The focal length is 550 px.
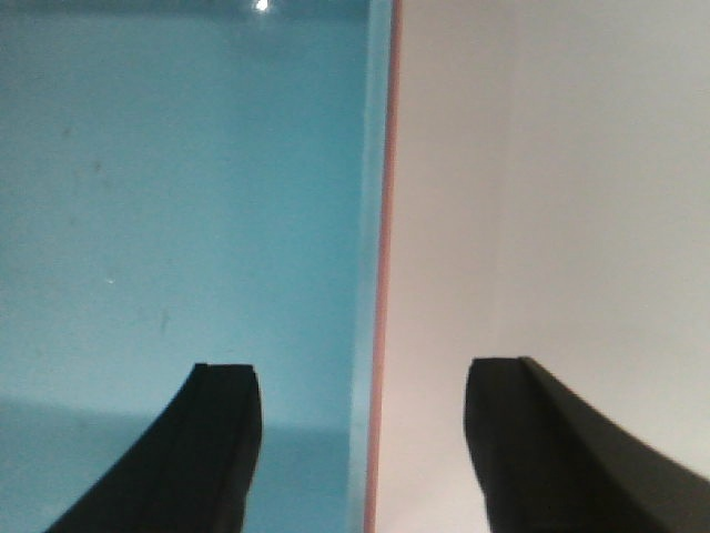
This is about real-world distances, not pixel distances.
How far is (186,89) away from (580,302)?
0.19 meters

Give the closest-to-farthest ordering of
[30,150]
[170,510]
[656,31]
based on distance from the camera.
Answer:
[170,510] < [656,31] < [30,150]

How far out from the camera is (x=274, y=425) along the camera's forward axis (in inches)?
9.51

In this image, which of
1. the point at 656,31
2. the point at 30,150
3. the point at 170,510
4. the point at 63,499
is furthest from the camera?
the point at 63,499

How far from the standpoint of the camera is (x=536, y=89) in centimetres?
22.9

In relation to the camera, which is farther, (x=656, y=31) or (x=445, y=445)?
(x=445, y=445)

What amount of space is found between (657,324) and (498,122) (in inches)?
4.25

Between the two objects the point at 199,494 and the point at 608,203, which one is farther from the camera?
the point at 608,203

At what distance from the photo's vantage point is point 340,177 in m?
0.24

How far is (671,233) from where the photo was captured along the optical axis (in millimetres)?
226

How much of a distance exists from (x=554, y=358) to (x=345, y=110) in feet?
0.46

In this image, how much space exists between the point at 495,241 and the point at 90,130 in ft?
0.59

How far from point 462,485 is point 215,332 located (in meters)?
0.14

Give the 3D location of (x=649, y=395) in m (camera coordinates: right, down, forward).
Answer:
(0.127, 0.064, 0.238)

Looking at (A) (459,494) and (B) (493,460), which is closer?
(B) (493,460)

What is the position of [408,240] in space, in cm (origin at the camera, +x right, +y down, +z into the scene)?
(2.5, -0.3, 24.0)

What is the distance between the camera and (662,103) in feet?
0.73

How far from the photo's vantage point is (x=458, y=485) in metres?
0.27

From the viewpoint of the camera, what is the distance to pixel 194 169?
235 mm

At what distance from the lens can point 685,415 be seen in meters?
0.24

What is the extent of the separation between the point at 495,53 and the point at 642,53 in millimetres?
58

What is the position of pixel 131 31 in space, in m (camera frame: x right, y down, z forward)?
(-0.092, -0.090, 0.233)

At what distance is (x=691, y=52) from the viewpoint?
220 mm
